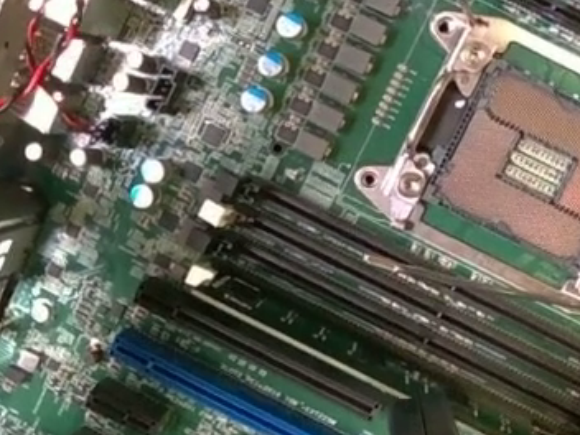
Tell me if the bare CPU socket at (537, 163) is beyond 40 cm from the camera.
no
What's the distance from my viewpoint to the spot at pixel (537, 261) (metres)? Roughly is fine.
0.21 m
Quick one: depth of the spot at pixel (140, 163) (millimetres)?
229 mm
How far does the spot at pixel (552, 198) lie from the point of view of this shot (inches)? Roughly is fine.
8 in
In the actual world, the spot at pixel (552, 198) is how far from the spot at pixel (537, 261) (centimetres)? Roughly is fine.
2 cm
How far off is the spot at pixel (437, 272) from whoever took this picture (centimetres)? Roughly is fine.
21 cm
